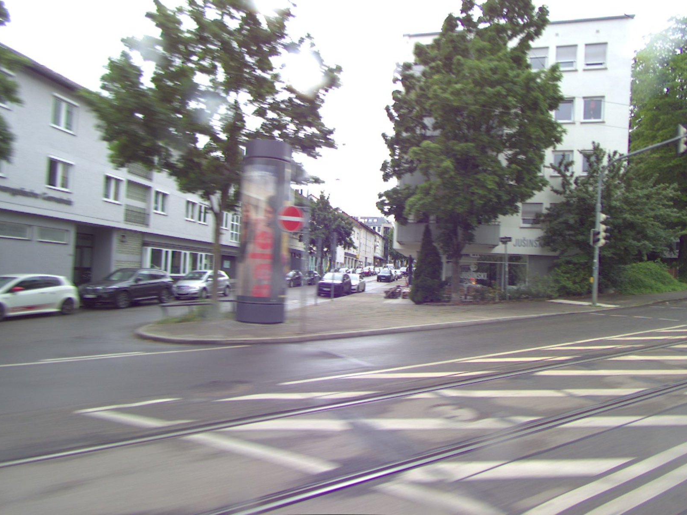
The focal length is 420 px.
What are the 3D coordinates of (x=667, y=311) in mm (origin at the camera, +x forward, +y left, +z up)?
(14940, -11361, -1814)

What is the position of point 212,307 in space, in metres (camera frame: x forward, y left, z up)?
(13.43, 4.19, -1.55)

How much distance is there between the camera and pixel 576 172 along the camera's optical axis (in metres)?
22.9

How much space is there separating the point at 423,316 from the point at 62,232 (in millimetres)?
18423

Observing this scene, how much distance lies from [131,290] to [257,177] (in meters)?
10.4

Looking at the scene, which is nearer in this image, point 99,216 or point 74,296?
point 74,296

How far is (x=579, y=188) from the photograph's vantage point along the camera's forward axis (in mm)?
19369

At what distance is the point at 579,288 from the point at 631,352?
1366 centimetres

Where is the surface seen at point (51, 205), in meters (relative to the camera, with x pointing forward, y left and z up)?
(19.61, 13.64, 2.35)

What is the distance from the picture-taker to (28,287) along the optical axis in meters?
13.9

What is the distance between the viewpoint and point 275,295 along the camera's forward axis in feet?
37.6

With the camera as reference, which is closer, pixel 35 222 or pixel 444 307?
pixel 444 307

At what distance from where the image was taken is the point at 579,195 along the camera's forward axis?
1966 cm

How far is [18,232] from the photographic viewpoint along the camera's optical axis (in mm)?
18687

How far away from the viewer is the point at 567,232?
2272 centimetres

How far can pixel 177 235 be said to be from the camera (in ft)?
96.1

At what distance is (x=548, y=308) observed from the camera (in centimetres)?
1616

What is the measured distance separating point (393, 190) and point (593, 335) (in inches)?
480

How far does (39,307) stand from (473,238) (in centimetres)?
1893

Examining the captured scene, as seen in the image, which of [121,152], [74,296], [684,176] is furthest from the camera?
[684,176]

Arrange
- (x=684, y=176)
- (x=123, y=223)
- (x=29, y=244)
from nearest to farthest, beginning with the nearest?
(x=29, y=244) → (x=123, y=223) → (x=684, y=176)

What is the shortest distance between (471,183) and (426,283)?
6.34 m

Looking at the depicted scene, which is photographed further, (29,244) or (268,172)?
(29,244)
